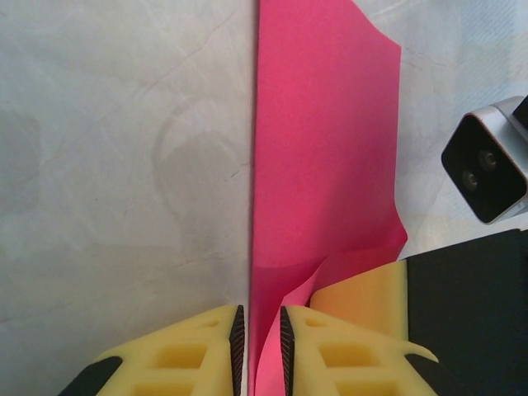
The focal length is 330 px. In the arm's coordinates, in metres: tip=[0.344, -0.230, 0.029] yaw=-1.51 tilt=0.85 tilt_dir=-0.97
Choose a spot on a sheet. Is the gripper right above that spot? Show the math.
Sheet: pixel (322, 148)
Going straight down, the gripper lands at: (238, 311)
Offset right in the image ≈ 0.039 m
Offset up in the image ≈ 0.053 m
Image right, in the arm's axes = (cos(yaw), sin(yaw)) = (cos(-1.51), sin(-1.51)) = (0.061, -0.998)
Image up, in the arm's axes = (-sin(yaw), cos(yaw)) = (0.998, 0.061)
Move = offset right * image right + offset up * image up = 0.039 * (0.061, -0.998) + 0.053 * (0.998, 0.061) = (0.055, -0.036) m
Target = tip + move = (0.344, -0.230) + (0.055, -0.036) = (0.399, -0.266) m
Length of the move = sqrt(0.055^2 + (-0.036)^2) = 0.066 m
Lined up (within 0.02 m)? 0.066 >= 0.02, so no
